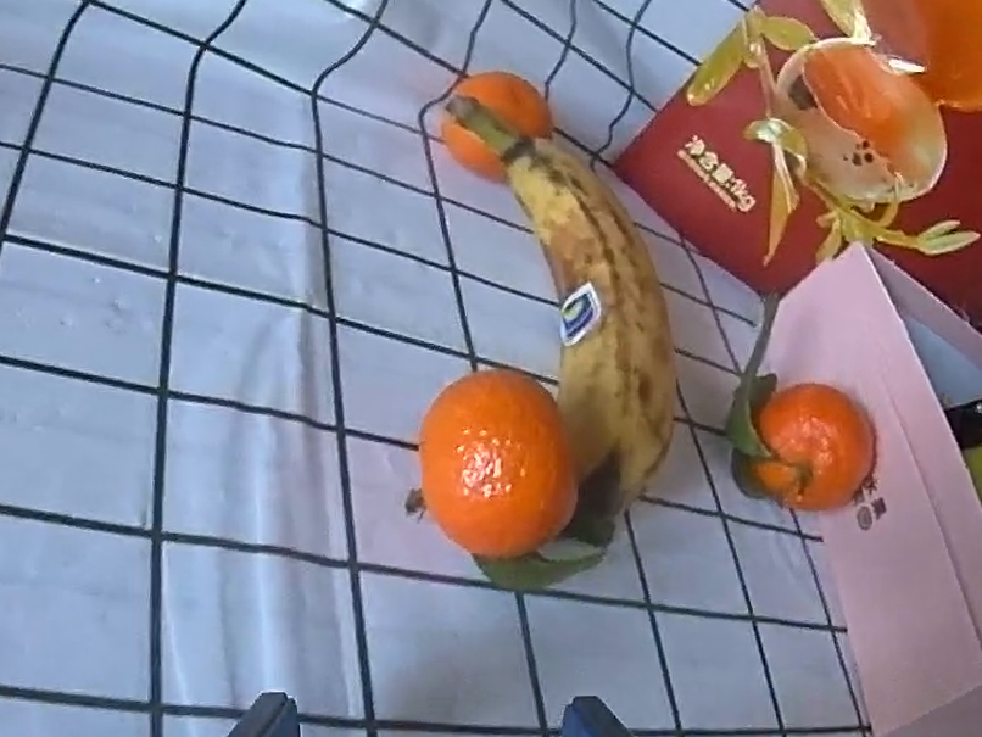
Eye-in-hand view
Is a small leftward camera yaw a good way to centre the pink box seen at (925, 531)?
no
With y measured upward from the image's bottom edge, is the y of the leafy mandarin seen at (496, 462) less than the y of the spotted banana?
yes
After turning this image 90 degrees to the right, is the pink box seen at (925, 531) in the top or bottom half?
bottom
